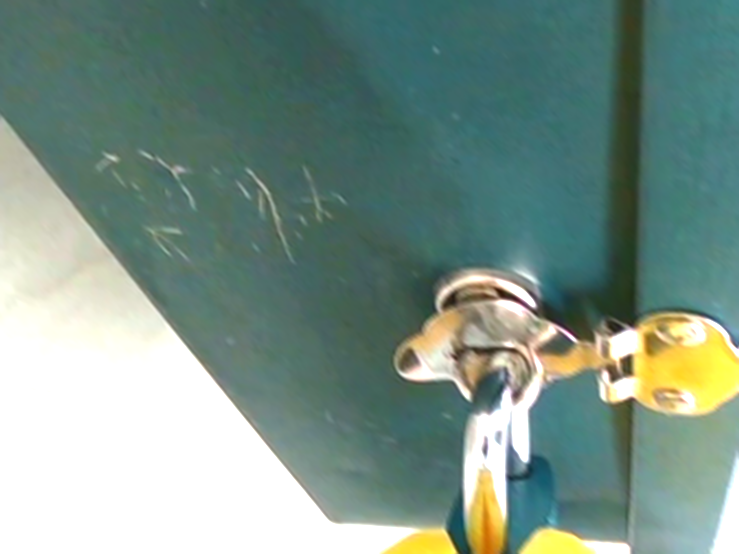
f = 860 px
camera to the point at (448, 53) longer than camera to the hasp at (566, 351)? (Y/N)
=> N.
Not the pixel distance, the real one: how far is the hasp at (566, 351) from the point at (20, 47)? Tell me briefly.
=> roughly 6.4 centimetres
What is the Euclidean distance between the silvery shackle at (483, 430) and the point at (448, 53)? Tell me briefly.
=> Just about 4.2 centimetres.
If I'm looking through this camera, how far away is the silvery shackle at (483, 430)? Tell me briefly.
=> The camera is 9.3 centimetres from the silvery shackle at (483, 430).
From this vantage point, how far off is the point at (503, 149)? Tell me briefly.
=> The point at (503, 149) sits about 7.8 centimetres away.
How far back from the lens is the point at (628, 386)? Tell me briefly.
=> 9.6 centimetres or so.
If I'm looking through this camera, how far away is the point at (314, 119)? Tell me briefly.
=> Close to 8.2 centimetres.
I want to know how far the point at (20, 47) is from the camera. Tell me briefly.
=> Depth: 8.7 centimetres.
